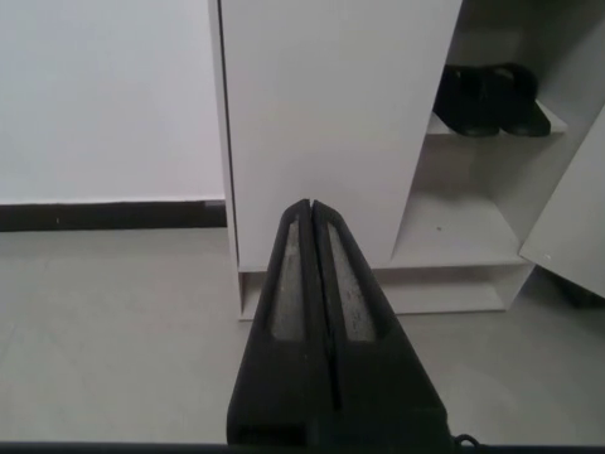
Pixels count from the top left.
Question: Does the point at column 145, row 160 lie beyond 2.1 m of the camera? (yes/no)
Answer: no

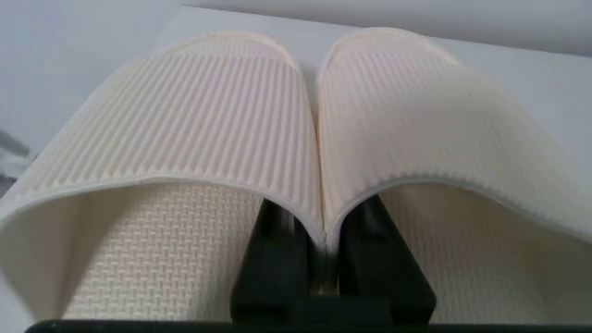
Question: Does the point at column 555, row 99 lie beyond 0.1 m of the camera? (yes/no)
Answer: yes

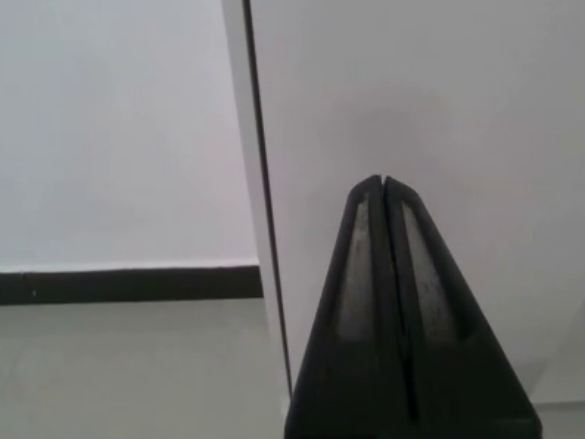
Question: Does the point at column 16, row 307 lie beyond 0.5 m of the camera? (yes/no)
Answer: yes

